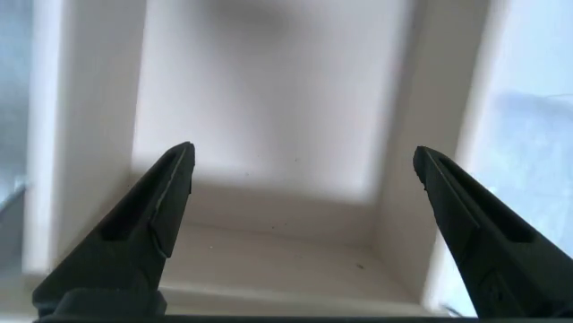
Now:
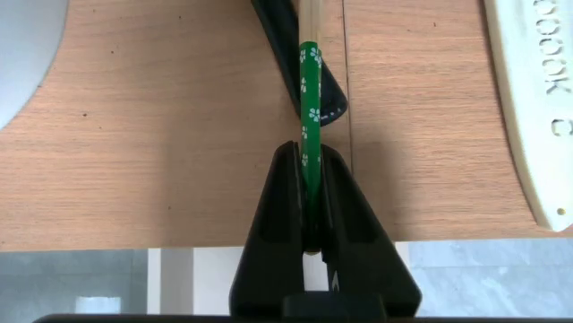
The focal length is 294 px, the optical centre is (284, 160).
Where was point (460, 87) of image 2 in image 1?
out of view
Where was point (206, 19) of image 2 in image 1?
out of view
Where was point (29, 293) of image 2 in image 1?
out of view
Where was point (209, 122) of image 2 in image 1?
out of view
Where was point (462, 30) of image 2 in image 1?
out of view
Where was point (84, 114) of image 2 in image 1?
out of view
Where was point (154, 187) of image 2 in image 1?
out of view
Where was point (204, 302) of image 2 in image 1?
[154, 123]
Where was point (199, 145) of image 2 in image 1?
out of view
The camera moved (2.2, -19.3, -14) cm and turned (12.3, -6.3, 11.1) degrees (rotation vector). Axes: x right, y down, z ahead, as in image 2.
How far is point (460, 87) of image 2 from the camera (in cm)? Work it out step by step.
In image 1: out of view, so can't triangulate
Depth ≈ 15.7 cm
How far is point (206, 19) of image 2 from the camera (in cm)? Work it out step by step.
In image 1: out of view, so can't triangulate
Depth ≈ 16.2 cm
